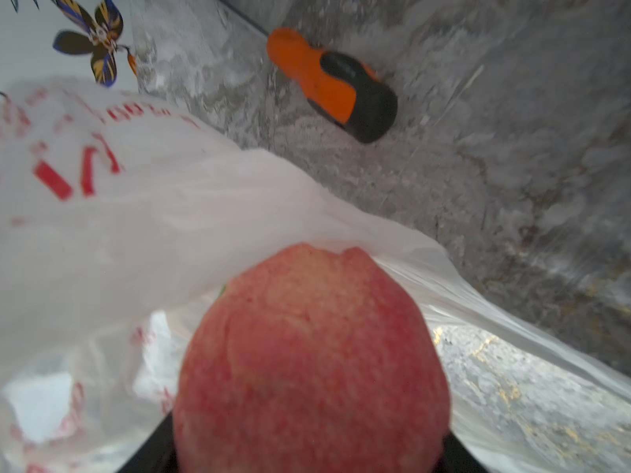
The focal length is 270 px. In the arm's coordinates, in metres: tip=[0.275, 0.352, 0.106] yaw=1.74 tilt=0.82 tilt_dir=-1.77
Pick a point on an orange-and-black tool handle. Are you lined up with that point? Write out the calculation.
Orange-and-black tool handle: pixel (329, 86)
Where the gripper would land if it went straight down: (416, 298)
Error right in the image: about -0.042 m
Error up in the image: about 0.112 m
Image right, in the arm's axes = (cos(yaw), sin(yaw)) = (cos(1.74), sin(1.74)) = (-0.168, 0.986)
Image up, in the arm's axes = (-sin(yaw), cos(yaw)) = (-0.986, -0.168)
Move = error right * image right + error up * image up = -0.042 * (-0.168, 0.986) + 0.112 * (-0.986, -0.168) = (-0.103, -0.060) m
Goal = tip + move = (0.275, 0.352) + (-0.103, -0.060) = (0.172, 0.292) m
Distance to move = sqrt((-0.103)^2 + (-0.060)^2) = 0.119 m
Lined up (within 0.02 m)? 0.119 >= 0.02, so no
